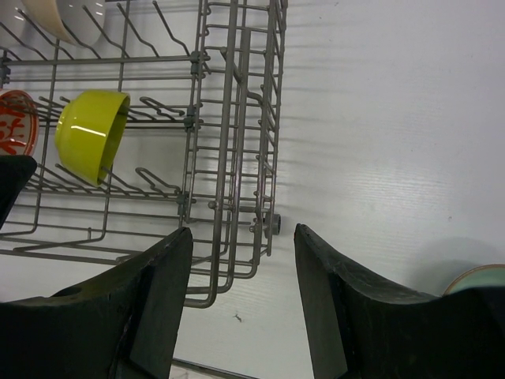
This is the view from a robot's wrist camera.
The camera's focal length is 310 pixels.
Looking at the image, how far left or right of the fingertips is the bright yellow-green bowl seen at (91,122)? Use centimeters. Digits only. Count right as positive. -15.7
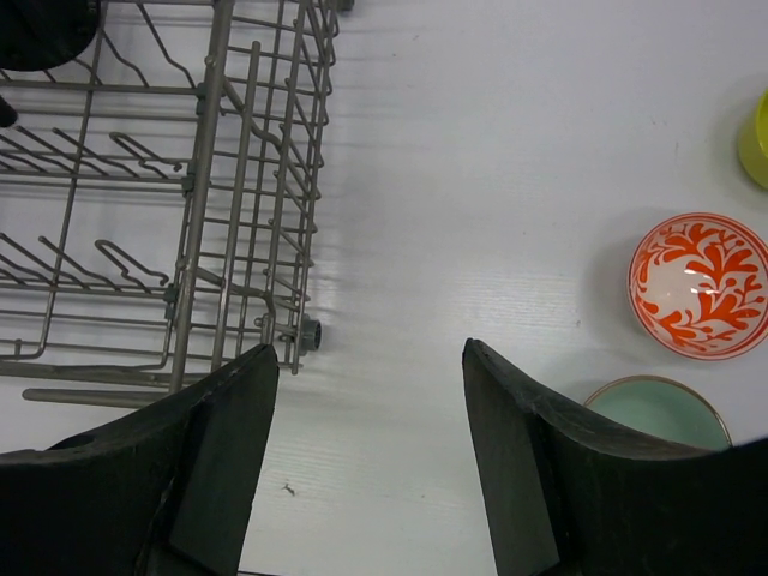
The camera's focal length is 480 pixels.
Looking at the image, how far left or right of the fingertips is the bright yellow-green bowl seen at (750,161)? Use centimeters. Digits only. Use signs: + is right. +32.1
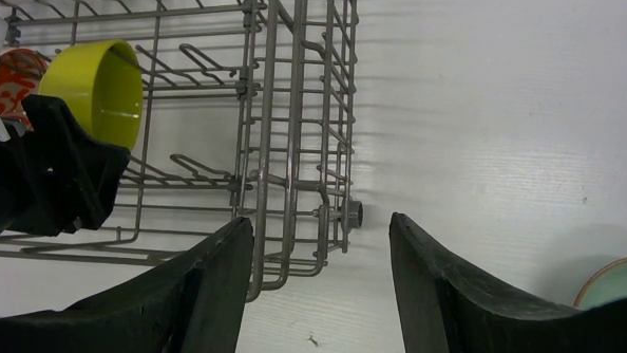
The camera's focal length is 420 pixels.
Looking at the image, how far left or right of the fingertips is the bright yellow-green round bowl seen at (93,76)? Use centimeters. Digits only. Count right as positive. -16.9
